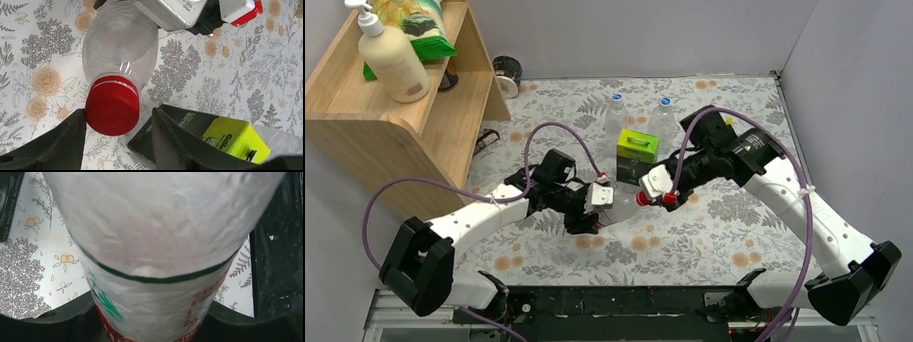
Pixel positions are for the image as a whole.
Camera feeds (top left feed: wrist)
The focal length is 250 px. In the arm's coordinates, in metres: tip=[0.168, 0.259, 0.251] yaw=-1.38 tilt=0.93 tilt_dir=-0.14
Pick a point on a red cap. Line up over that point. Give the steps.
Red cap: pixel (112, 106)
Going straight down, the gripper lands at: (118, 114)
Gap right in the picture ≈ -0.009 m
Gap up in the picture ≈ 0.007 m
Picture right, in the arm's axes = (cos(yaw), sin(yaw)) = (cos(-1.38), sin(-1.38)) = (0.190, -0.982)
Picture up, in the arm's axes = (-sin(yaw), cos(yaw)) = (0.982, 0.190)
Move = gap right * picture right + gap up * picture up = -0.009 * (0.190, -0.982) + 0.007 * (0.982, 0.190) = (0.005, 0.010) m
Target = tip + move = (0.168, 0.259) + (0.005, 0.010) = (0.173, 0.269) m
Distance to move = sqrt(0.005^2 + 0.010^2) = 0.011 m
Lined up already (within 0.02 m)? 0.011 < 0.02, so yes
